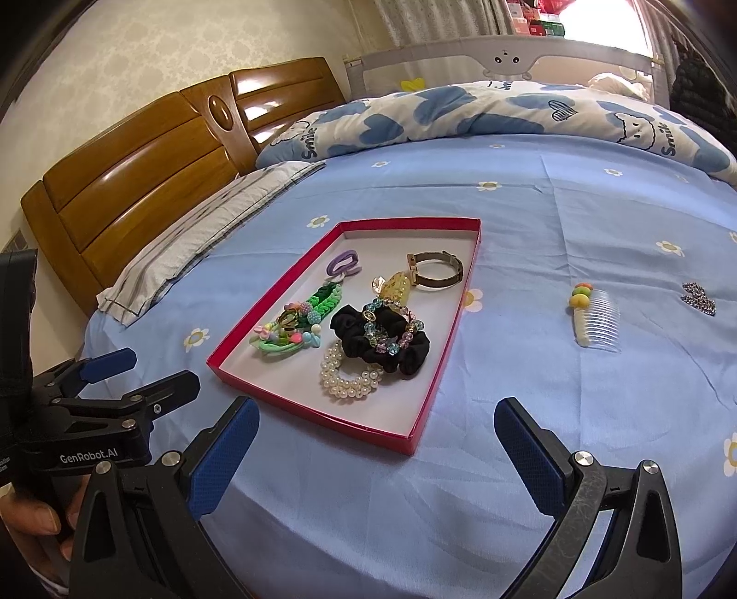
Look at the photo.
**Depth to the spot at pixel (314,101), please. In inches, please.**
The spot at pixel (314,101) sits about 49.0 in away.

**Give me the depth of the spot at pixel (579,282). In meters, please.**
Roughly 0.240 m from the viewpoint.

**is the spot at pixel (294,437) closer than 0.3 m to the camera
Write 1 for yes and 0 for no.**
1

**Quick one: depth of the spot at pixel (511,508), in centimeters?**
Depth: 12.2 cm.

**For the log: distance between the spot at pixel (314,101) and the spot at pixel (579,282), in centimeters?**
Around 165.0 cm, point to point.

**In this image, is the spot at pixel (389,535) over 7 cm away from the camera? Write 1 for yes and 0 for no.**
1

